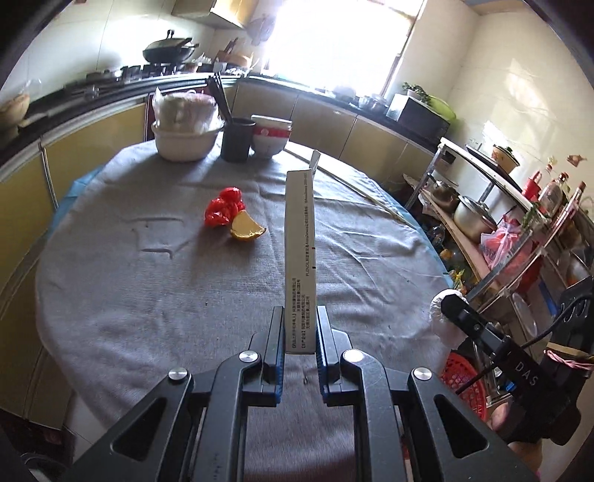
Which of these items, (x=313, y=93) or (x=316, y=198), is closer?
(x=316, y=198)

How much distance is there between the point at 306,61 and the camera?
4.956 ft

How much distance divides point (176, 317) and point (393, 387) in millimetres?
236

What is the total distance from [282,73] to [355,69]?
0.66m

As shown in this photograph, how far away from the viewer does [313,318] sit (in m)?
0.10

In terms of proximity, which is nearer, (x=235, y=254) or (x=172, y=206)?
(x=235, y=254)

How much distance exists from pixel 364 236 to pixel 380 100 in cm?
172.3

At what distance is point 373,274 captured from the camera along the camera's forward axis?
378mm

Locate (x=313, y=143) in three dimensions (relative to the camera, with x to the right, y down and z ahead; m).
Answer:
(0.117, -0.788, 1.480)

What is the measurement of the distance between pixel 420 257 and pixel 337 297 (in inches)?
10.51

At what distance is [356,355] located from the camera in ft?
0.26

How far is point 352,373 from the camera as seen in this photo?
73 millimetres

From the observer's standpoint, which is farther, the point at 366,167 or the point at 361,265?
the point at 366,167

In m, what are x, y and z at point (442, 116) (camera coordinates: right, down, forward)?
(1.187, -1.128, 1.315)

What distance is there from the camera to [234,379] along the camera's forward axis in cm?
6.7

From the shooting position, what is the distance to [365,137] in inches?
55.49

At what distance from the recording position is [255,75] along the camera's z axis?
5.082 feet

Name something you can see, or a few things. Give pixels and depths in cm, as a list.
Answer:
- bagged bowl (186, 130): 40.1 cm
- red plastic bag scrap (222, 208): 32.9 cm
- dark chopstick cup (237, 143): 49.9 cm
- grey-clothed round table (111, 297): 20.7 cm
- slim white medicine box (300, 252): 11.4 cm
- orange peel (247, 230): 34.0 cm
